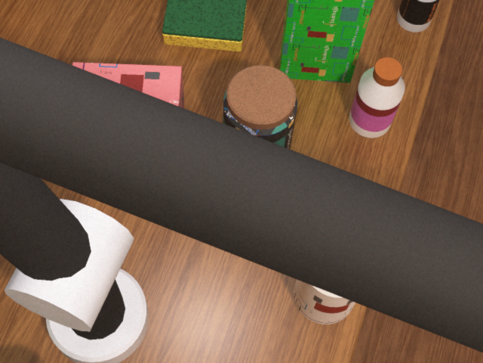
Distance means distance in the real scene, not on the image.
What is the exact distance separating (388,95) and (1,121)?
1.795ft

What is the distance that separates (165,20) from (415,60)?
323 millimetres

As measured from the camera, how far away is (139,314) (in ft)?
2.492

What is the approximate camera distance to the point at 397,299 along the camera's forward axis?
35.3 cm

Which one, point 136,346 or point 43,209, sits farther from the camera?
point 136,346

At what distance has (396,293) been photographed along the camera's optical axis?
352 millimetres

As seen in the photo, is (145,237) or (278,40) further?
(278,40)

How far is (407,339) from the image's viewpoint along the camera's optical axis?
172.1 cm

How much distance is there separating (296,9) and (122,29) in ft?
0.857

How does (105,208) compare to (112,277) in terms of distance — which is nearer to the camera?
(112,277)

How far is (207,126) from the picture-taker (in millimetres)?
365

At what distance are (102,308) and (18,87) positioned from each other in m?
0.356

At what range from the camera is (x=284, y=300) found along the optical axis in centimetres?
80.6

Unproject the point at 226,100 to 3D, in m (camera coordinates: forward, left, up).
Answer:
(0.799, 0.016, 0.087)

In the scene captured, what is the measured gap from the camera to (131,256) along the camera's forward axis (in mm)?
823

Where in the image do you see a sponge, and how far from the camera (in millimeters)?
(205, 23), 929 millimeters

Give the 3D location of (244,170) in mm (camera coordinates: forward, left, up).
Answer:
(353, -2, 5)

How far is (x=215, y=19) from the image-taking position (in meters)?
0.933
